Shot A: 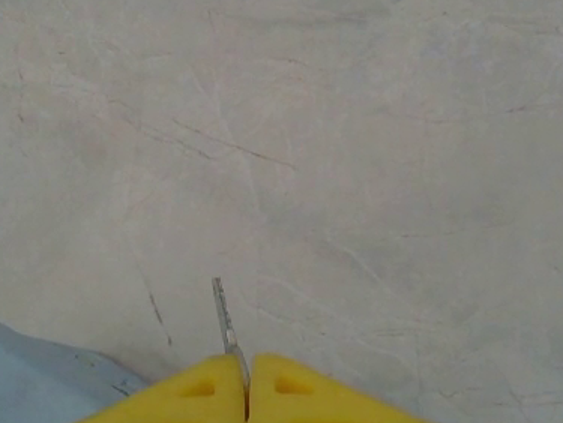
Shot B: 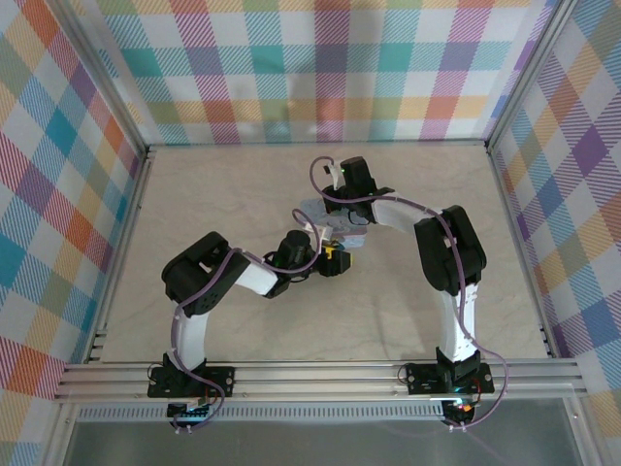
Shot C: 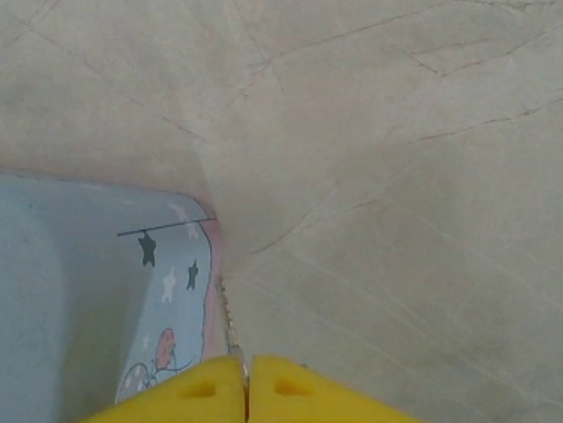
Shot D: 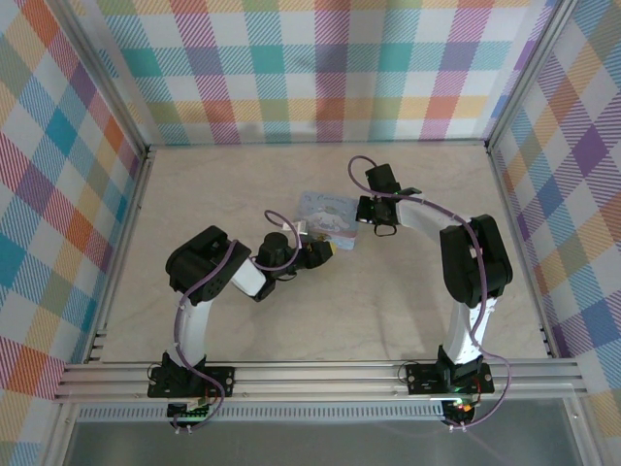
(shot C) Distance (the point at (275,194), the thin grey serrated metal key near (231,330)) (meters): 0.035
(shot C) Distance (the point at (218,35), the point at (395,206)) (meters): 0.060
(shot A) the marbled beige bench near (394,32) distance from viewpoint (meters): 0.200
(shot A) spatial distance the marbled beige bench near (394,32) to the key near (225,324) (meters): 0.112
